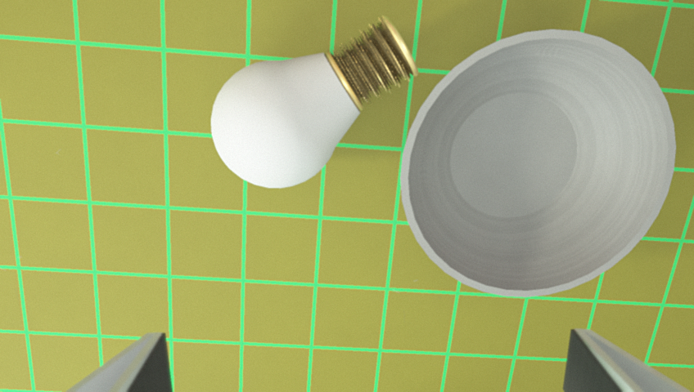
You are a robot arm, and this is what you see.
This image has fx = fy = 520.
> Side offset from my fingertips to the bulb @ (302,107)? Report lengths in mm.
Left by 19 millimeters
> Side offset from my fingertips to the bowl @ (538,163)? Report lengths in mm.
Right by 80 millimeters
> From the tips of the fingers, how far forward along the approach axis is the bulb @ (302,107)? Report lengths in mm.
About 83 millimeters
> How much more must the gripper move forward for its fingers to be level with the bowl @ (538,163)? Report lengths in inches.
About 4.9 inches
